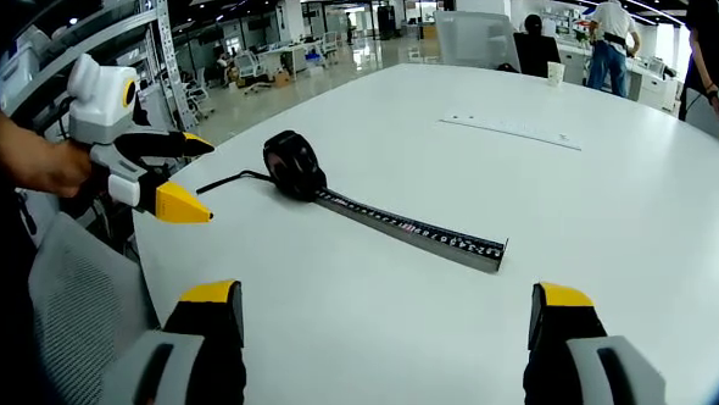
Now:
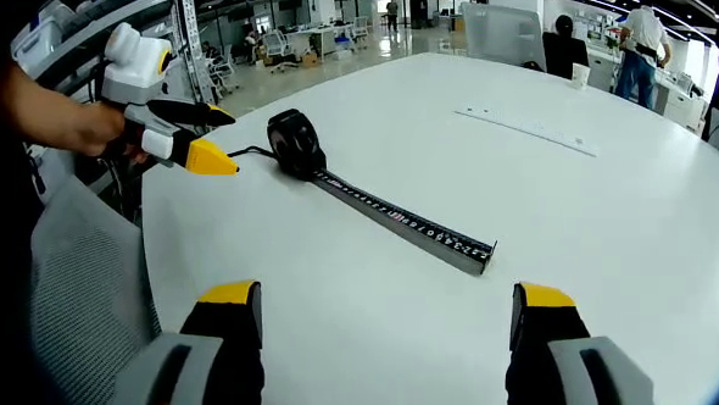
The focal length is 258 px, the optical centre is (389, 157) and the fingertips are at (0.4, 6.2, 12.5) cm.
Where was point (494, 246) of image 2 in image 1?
[506, 243]
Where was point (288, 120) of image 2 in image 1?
[286, 141]
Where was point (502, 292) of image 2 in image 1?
[517, 286]
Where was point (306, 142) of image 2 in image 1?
[306, 162]
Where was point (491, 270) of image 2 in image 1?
[505, 266]
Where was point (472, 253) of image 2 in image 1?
[486, 252]
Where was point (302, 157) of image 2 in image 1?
[303, 178]
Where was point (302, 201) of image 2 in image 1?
[306, 221]
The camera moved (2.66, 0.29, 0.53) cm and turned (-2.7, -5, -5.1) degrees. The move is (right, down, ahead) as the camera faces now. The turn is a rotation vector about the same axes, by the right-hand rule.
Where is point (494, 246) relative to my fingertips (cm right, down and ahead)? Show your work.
Same point in image 1: (506, 243)
Lens distortion: too large to triangulate
Estimated depth ≈ 19.7 cm
Right of the camera ≈ 8.9 cm
Down from the camera ≈ 7.5 cm
Offset = (right, down, depth) − fingertips = (8.9, 7.5, 19.7) − (0.4, 6.2, 12.5) = (8.5, 1.3, 7.2) cm
Would closing now pinch that exact spot? no
